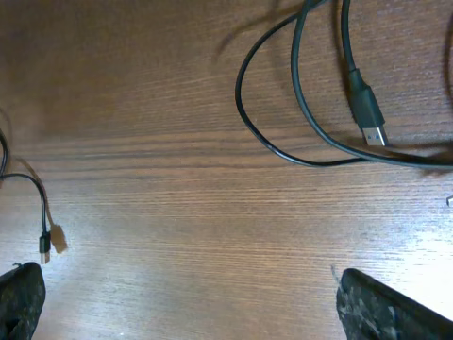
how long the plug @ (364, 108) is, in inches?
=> Along its longest axis, the plug @ (364, 108) measures 2.0 in.
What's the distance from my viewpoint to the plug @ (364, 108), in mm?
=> Along the camera's viewing axis, the plug @ (364, 108) is 186 mm out.
